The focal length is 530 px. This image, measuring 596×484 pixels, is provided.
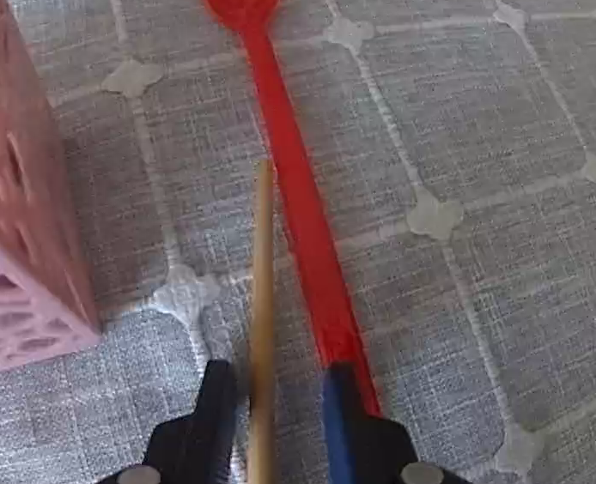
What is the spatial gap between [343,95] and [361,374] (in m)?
0.086

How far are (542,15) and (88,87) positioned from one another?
0.180 m

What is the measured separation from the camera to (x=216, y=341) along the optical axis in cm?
13.0

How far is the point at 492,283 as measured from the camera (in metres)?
0.146

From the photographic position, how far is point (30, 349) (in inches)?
4.41

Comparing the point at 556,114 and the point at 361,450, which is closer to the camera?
the point at 361,450

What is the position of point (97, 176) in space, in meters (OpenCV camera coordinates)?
(-0.057, -0.019, 0.141)

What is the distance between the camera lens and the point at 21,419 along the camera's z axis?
11.6 cm

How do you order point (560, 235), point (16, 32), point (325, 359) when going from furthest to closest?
point (560, 235), point (325, 359), point (16, 32)

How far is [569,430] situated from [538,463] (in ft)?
0.049

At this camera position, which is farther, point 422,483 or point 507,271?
point 507,271

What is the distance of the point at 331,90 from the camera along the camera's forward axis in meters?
0.161

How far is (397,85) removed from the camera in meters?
0.166

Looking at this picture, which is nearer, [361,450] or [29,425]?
[361,450]

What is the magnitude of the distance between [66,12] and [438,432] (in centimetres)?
17.8

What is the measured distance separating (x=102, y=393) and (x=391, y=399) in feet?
0.242

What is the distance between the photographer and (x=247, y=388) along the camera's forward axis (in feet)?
0.418

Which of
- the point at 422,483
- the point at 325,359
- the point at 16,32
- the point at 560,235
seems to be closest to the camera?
the point at 422,483

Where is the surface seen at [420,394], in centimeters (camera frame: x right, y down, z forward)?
(3.2, 4.0, 13.3)

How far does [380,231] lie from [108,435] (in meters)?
0.091

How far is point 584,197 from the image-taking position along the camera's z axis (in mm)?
162

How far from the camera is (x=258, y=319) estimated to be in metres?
0.131

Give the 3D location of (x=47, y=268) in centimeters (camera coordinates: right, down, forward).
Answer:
(-4.5, 0.5, 8.8)
